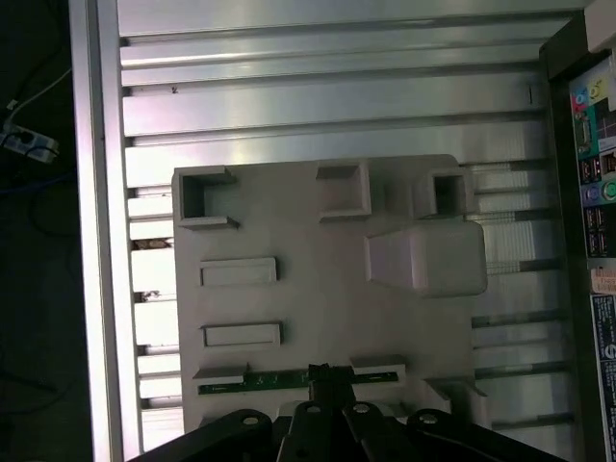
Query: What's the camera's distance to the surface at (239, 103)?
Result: approx. 29.6 centimetres
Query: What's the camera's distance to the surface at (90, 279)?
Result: approx. 28.6 centimetres
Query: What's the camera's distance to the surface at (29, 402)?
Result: approx. 109.1 centimetres
